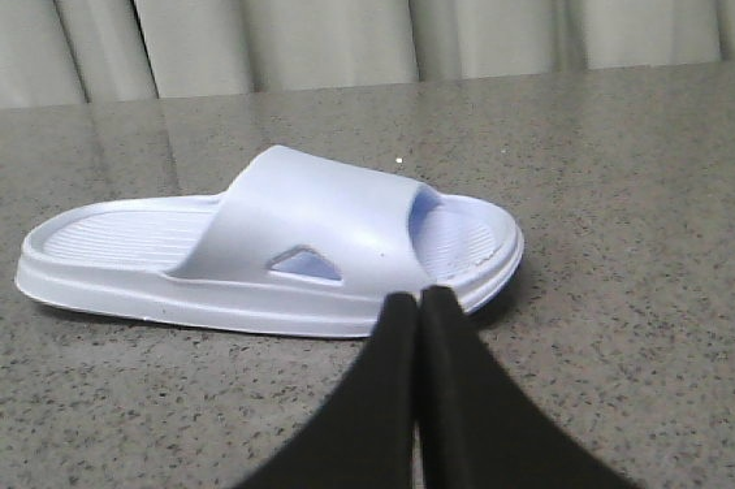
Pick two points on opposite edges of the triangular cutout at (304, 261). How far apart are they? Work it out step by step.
Physical size ≈ 2.5 cm
Opposite edges: (274, 257), (336, 267)
Apparent size = √((336 − 274)² + (267 − 257)²) = 63 px
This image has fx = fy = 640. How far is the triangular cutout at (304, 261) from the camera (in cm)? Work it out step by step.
Distance = focal length × physical size ÷ apparent size = 640 × 2.5 ÷ 63 = 25.4 cm
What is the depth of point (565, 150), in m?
0.44
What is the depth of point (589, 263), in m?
0.30
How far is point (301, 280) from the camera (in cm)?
25.9
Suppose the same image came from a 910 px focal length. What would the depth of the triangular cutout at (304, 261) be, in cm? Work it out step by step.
Distance = focal length × physical size ÷ apparent size = 910 × 2.5 ÷ 63 = 36.1 cm
